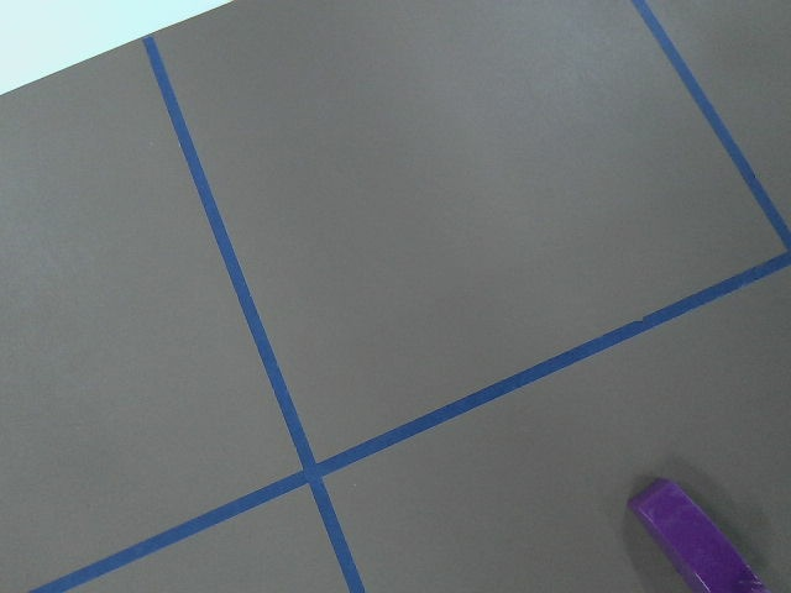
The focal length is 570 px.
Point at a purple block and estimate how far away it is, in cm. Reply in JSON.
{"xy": [696, 546], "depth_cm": 37.2}
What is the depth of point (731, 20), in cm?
48.5
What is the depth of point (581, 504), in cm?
40.7
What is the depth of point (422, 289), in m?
0.44
